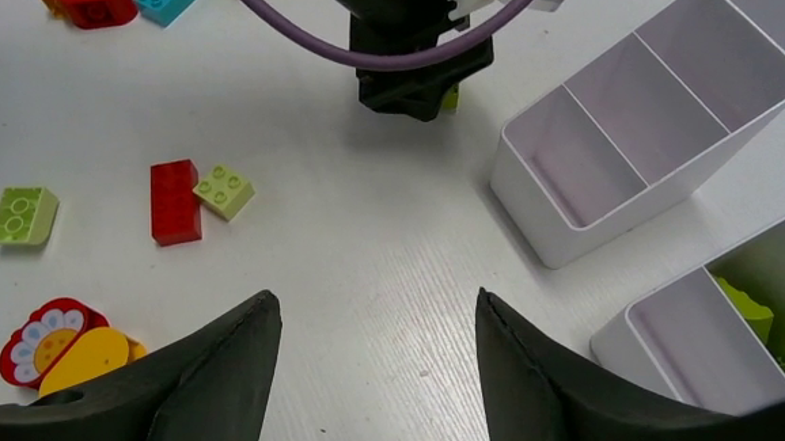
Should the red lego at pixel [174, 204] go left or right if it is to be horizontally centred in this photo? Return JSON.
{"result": "right"}
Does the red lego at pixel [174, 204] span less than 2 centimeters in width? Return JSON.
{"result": false}
